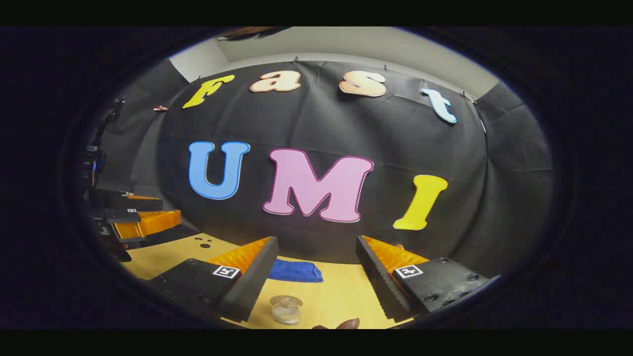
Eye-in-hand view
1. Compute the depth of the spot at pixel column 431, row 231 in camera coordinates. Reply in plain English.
Roughly 652 mm from the viewpoint.
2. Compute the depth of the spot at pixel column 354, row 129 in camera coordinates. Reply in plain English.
Roughly 607 mm from the viewpoint.
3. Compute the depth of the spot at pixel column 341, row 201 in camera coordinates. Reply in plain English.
Roughly 632 mm from the viewpoint.
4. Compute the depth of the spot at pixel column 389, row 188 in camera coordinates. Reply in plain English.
Roughly 625 mm from the viewpoint.
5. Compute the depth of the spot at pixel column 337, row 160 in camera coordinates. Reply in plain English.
Roughly 617 mm from the viewpoint.
